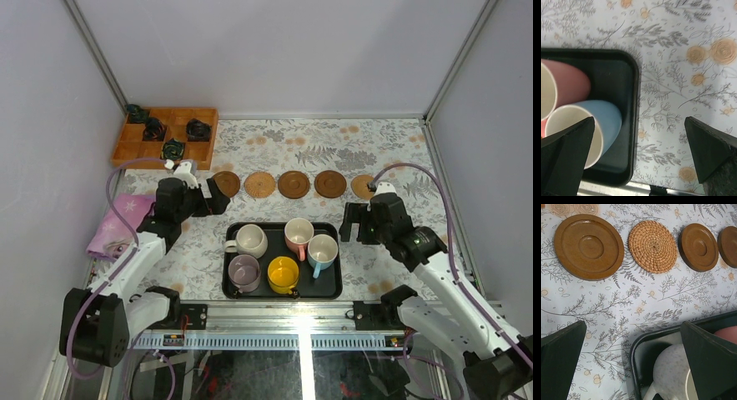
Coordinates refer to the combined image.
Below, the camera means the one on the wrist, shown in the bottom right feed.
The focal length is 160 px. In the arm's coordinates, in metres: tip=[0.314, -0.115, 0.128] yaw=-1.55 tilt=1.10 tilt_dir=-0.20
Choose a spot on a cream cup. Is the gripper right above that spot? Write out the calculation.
Cream cup: pixel (673, 371)
Where the gripper would land: (604, 327)
Error right in the image ≈ 0.081 m
Error up in the image ≈ -0.061 m
Image right, in the arm's axes = (cos(yaw), sin(yaw)) = (cos(-1.55), sin(-1.55)) = (0.021, -1.000)
Image up, in the arm's axes = (-sin(yaw), cos(yaw)) = (1.000, 0.021)
Move = error right · image right + error up · image up = 0.081 · (0.021, -1.000) + (-0.061) · (1.000, 0.021) = (-0.059, -0.082) m
Goal = tip + move = (0.314, -0.115) + (-0.059, -0.082) = (0.255, -0.197) m
Distance to move = √((-0.059)² + (-0.082)²) = 0.101 m
Lined up (within 0.02 m)? 0.101 ≥ 0.02, so no
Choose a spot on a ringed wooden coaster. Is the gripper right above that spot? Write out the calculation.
Ringed wooden coaster: pixel (589, 247)
Where the gripper would land: (604, 327)
Error right in the image ≈ -0.030 m
Error up in the image ≈ 0.128 m
Image right, in the arm's axes = (cos(yaw), sin(yaw)) = (cos(-1.55), sin(-1.55)) = (0.021, -1.000)
Image up, in the arm's axes = (-sin(yaw), cos(yaw)) = (1.000, 0.021)
Move = error right · image right + error up · image up = -0.030 · (0.021, -1.000) + 0.128 · (1.000, 0.021) = (0.127, 0.033) m
Goal = tip + move = (0.314, -0.115) + (0.127, 0.033) = (0.441, -0.082) m
Distance to move = √(0.127² + 0.033²) = 0.131 m
Lined up (within 0.02 m)? 0.131 ≥ 0.02, so no
